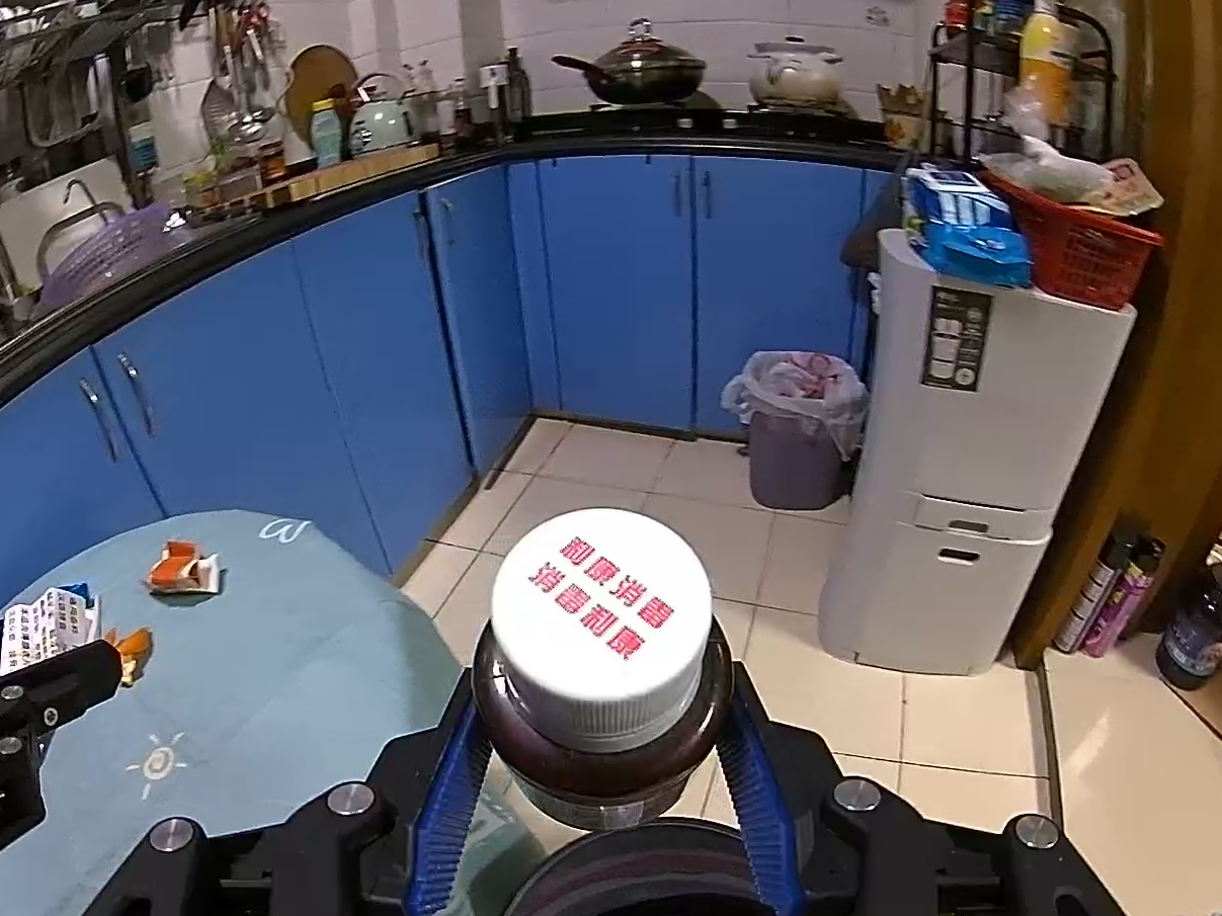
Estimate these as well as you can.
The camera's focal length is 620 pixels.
First claim: the small bottle @ column 1135, row 581 is nearer the camera than the white cap @ column 600, row 599. Second claim: the white cap @ column 600, row 599 is nearer the camera than the small bottle @ column 1135, row 581. Which is true, the second claim or the first claim?
1: the first claim
2: the second claim
2
Suppose the frame gets spun around a half turn. Would the small bottle @ column 1135, row 581 then be to the right or left of the white cap @ column 600, row 599?
1: left
2: right
1
A time-of-flight sensor at the camera times light round trips. Which gives the longer round trip: the small bottle @ column 1135, row 581 or the white cap @ column 600, row 599?
1: the small bottle
2: the white cap
1
Excluding the object nearer the right edge of the view, which one remains, the small bottle @ column 1135, row 581 or the white cap @ column 600, row 599?
1: the white cap
2: the small bottle
1
